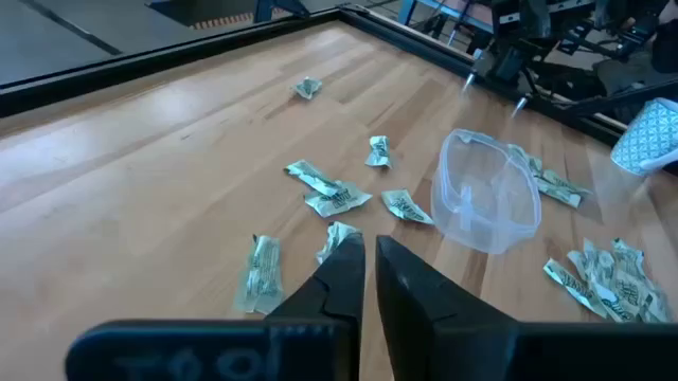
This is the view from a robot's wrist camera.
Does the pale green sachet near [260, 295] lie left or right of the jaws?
left
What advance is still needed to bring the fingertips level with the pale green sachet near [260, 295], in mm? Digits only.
92
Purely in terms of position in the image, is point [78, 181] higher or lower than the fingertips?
higher
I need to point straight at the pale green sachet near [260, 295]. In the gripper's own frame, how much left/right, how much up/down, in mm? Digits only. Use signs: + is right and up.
[-64, -85]
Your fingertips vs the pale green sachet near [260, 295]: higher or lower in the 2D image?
higher
